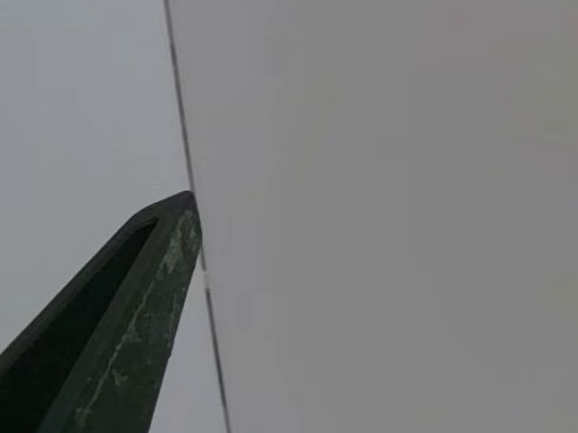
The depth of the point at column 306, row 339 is 632 mm.
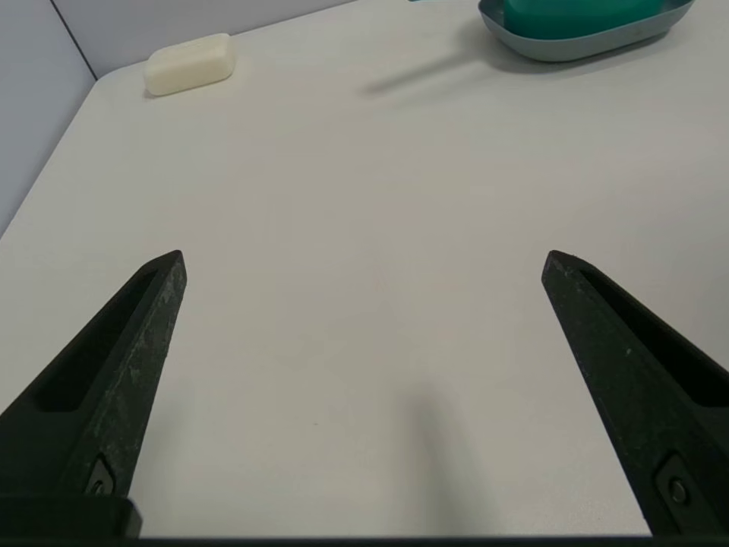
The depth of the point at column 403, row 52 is 436 mm.
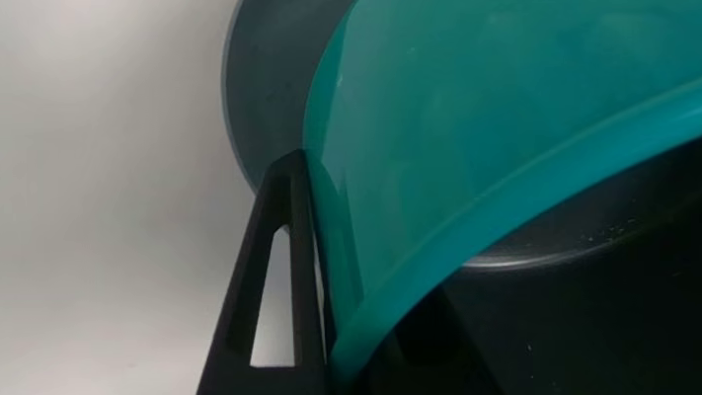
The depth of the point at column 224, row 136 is 169 mm.
